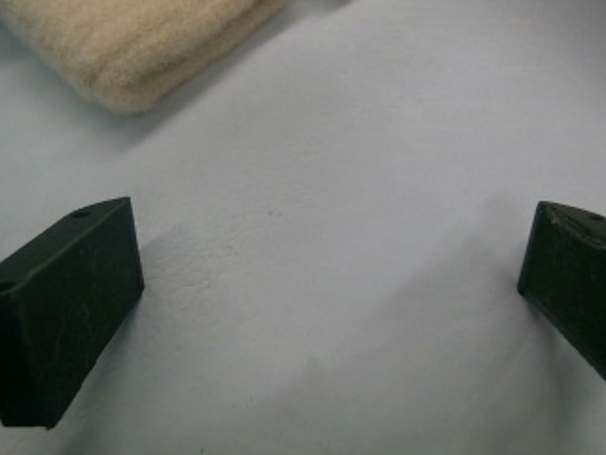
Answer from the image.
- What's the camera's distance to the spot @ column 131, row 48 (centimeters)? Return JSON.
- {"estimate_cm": 10}
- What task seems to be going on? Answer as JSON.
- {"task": "unclear", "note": "the open gripper is over a pale surface and isn't holding anything"}
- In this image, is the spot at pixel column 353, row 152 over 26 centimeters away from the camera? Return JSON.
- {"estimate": false}
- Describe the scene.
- Two dark gripper fingers stand open on either side of the view, above a plain whitish-grey surface. Part of a fuzzy beige item shows at the top left. Soft shadows fall across the surface, and nothing is between the fingers.
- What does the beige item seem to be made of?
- It seems to be made of a soft, fuzzy fabric.
